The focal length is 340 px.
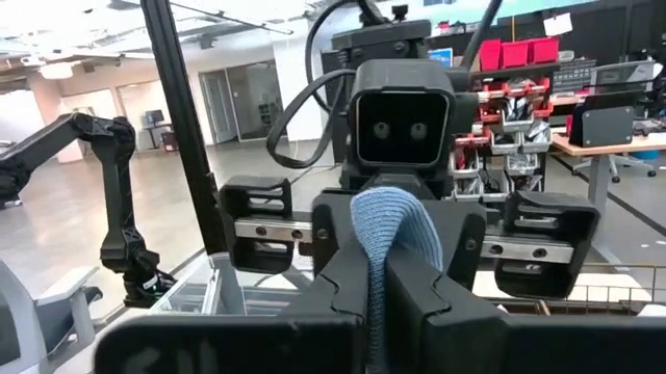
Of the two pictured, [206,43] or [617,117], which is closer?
[617,117]

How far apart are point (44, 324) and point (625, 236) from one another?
3.255 meters

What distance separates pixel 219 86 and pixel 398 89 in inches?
222.40

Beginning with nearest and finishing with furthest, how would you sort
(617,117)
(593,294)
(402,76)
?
1. (402,76)
2. (593,294)
3. (617,117)

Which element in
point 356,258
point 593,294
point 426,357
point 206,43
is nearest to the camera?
point 426,357

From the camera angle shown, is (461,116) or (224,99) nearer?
(461,116)

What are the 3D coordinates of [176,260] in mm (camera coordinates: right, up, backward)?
(-1336, -603, -2852)

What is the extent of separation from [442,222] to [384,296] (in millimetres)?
77

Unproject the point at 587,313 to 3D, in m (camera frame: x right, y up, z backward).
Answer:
(0.368, -0.180, -0.486)

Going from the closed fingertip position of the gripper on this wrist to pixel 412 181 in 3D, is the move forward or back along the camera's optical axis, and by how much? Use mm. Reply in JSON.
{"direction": "forward", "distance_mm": 69}

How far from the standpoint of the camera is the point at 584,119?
1741 millimetres

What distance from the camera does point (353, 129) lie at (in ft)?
0.584

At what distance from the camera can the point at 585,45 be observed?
383.2cm

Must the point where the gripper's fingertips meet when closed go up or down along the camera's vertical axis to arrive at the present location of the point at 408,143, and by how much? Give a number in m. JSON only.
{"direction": "up", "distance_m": 0.043}

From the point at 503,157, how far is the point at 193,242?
2692mm

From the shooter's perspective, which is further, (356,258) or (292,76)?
(292,76)

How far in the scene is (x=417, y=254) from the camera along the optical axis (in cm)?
8.7

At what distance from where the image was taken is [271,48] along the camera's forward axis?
5256 millimetres

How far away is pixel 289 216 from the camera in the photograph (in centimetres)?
19.3

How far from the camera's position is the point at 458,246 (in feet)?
0.477

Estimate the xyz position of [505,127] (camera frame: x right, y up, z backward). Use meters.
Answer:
(0.964, 0.350, -1.893)

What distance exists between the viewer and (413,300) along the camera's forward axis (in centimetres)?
6.3

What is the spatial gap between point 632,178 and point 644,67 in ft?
3.536

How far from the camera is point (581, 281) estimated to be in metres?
0.626

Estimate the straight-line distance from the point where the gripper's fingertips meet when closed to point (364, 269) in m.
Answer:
0.031

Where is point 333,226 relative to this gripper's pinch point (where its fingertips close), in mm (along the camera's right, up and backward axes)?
(-11, 1, -50)

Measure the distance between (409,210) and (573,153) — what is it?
2091mm
